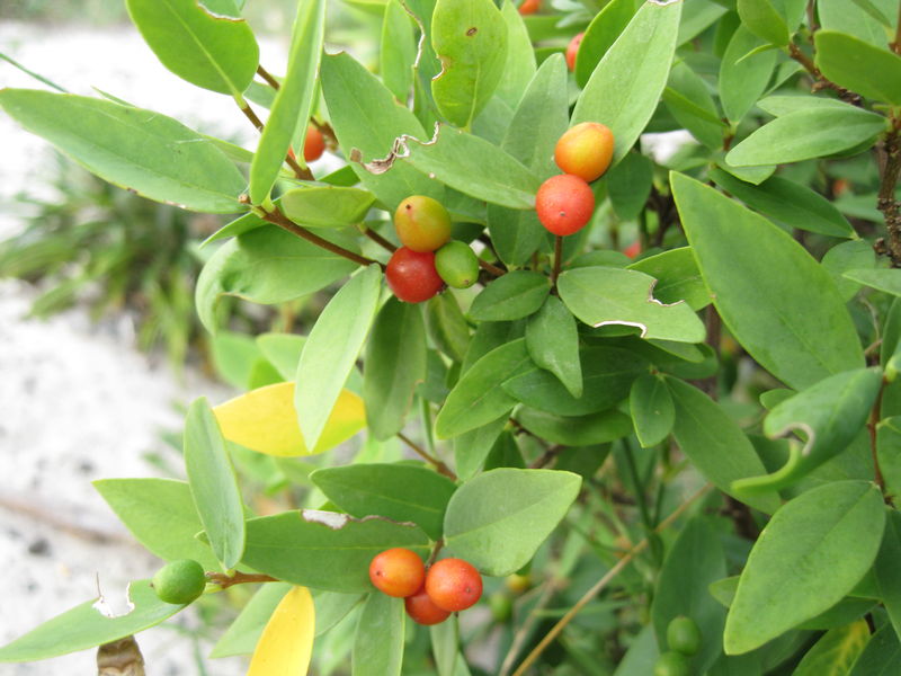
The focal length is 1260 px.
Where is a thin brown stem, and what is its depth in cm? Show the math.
Pixel: (315, 238)
Opposite edges: (264, 214), (383, 269)
Apparent size = √((383 - 264)² + (269 - 214)²) = 131 px
Actual size ≈ 2.1 cm
Distance from the camera = focal length · actual size / apparent size = 1260 · 2.1 / 131 = 20.2 cm
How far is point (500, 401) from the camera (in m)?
0.211
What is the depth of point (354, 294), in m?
0.211
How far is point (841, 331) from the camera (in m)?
0.184
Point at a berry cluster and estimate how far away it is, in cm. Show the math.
Pixel: (426, 584)
Opposite edges: (369, 569), (479, 597)
Apparent size = √((479 - 369)² + (597 - 569)²) = 114 px
Actual size ≈ 1.9 cm
Distance from the camera = focal length · actual size / apparent size = 1260 · 1.9 / 114 = 21.0 cm
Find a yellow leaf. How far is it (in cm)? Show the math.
Pixel: (280, 420)
Opposite edges: (216, 419), (365, 423)
Apparent size = √((365 - 216)² + (423 - 419)²) = 149 px
Actual size ≈ 2.9 cm
Distance from the camera = focal length · actual size / apparent size = 1260 · 2.9 / 149 = 24.5 cm
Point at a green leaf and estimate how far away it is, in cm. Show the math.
Pixel: (767, 288)
Opposite edges: (672, 174), (837, 372)
Apparent size = √((837 - 672)² + (372 - 174)²) = 258 px
Actual size ≈ 3.7 cm
Distance from the camera = focal length · actual size / apparent size = 1260 · 3.7 / 258 = 18.1 cm
